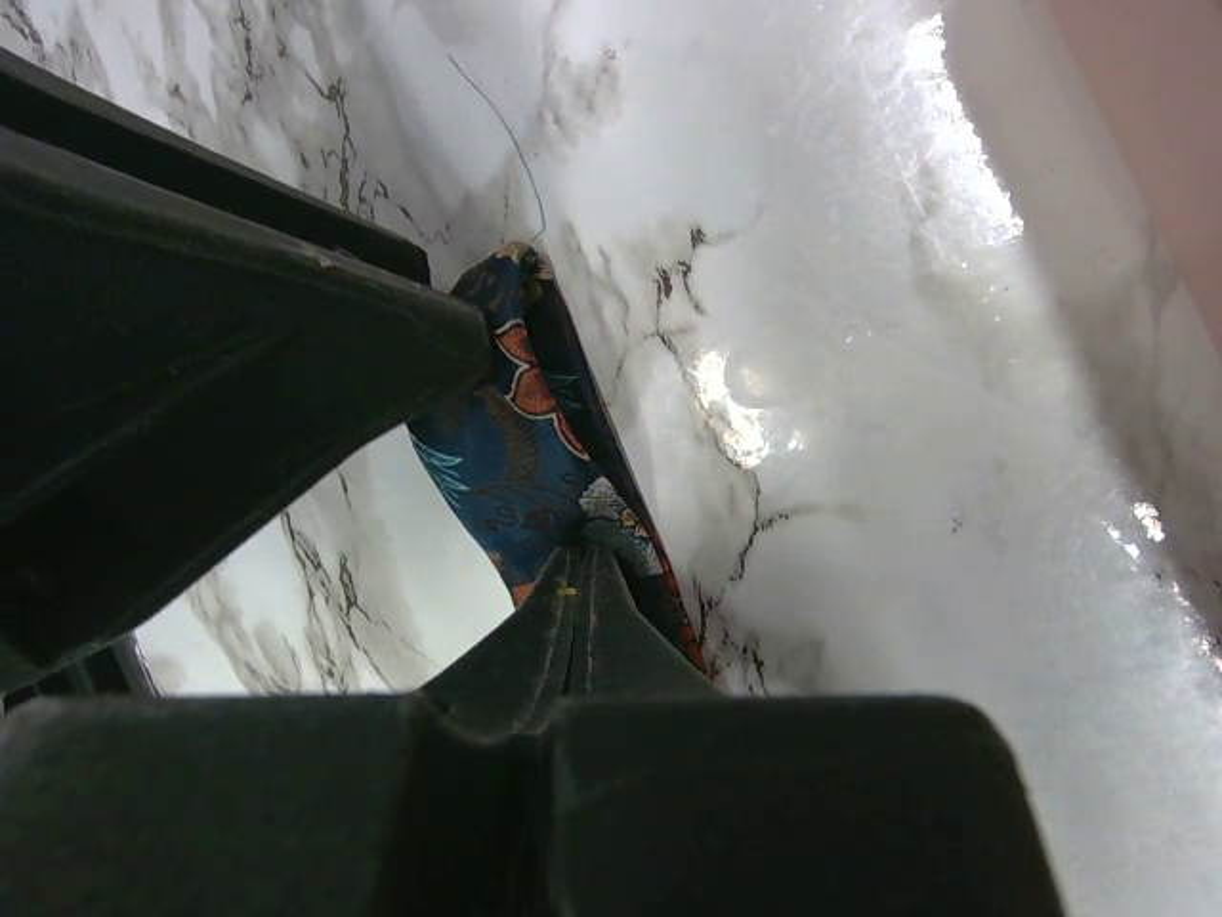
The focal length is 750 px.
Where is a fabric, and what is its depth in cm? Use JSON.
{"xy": [524, 457], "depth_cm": 14.0}
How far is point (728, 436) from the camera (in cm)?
13.9
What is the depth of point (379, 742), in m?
0.033
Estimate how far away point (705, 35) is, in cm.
12.8
